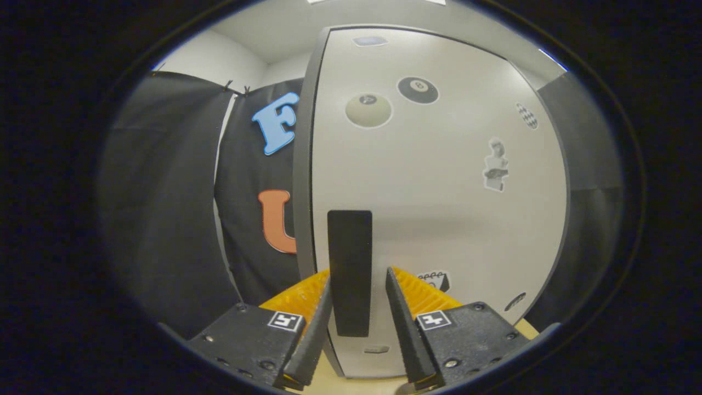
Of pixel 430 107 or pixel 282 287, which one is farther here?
pixel 282 287

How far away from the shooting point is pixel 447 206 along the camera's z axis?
0.488ft

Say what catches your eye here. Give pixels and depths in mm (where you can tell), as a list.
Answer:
- checkered oval sticker [527, 116]
- small notepad-like sticker [435, 281]
- pale billiard-ball sticker [368, 109]: 154 mm
- bust figure sticker [496, 165]: 145 mm
- shoe cabinet door [438, 181]: 150 mm
- dark edge strip [303, 165]

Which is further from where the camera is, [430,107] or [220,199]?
[220,199]

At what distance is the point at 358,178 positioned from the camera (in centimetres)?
15.4

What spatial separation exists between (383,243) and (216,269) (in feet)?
3.089

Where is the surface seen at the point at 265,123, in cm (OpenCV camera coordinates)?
(-46.3, -44.5, 73.7)

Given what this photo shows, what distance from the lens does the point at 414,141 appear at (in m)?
0.152

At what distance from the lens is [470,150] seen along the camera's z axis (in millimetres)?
148

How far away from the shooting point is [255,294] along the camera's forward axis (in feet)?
2.302

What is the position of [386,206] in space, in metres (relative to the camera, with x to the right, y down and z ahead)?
(0.026, 0.007, 0.151)

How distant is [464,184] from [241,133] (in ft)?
3.302

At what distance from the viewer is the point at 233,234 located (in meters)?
0.707

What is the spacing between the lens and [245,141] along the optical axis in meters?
0.732

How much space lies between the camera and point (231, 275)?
703 millimetres

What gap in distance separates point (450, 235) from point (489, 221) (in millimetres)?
51

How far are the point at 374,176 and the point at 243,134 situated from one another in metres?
0.922

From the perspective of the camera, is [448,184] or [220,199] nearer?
[448,184]
